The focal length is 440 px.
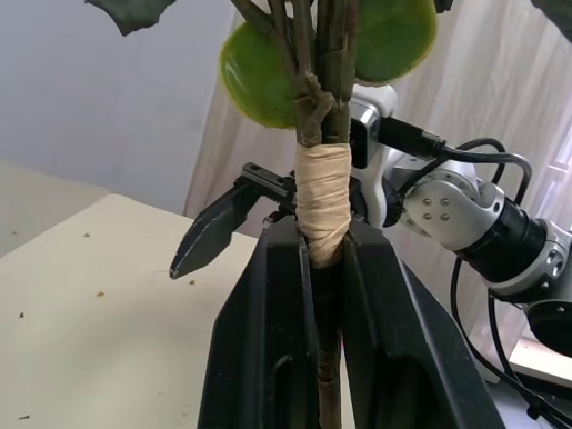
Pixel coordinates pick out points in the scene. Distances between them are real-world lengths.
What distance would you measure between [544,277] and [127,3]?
0.33m

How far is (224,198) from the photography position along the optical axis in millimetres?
248

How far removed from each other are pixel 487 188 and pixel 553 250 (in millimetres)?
68

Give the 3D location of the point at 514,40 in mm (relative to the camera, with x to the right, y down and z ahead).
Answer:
(549, -419, 1044)

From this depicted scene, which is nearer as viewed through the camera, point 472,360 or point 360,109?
point 472,360

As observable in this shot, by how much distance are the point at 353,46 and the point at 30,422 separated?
30.8cm

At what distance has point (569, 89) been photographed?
1.09m

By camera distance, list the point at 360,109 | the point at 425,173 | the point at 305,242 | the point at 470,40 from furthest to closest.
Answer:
the point at 470,40 > the point at 425,173 > the point at 360,109 > the point at 305,242

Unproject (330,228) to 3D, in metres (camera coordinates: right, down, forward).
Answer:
(0.009, 0.003, 0.085)

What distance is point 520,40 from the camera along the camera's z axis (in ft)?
3.43

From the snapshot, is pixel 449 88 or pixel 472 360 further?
pixel 449 88

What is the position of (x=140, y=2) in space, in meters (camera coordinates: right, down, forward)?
(-0.038, -0.055, 0.110)

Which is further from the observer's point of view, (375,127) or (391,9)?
(375,127)

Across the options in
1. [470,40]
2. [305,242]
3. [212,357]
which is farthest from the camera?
[470,40]

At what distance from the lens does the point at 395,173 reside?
0.31 meters

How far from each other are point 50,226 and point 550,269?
0.53 metres

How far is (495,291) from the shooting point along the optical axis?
0.34 meters

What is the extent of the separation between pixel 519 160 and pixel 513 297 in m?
0.10

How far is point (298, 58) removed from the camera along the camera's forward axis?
0.08 metres

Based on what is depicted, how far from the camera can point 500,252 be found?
1.043 ft

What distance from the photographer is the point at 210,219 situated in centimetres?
22.8

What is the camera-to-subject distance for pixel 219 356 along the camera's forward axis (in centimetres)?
6.3

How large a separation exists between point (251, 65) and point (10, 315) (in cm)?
37.5
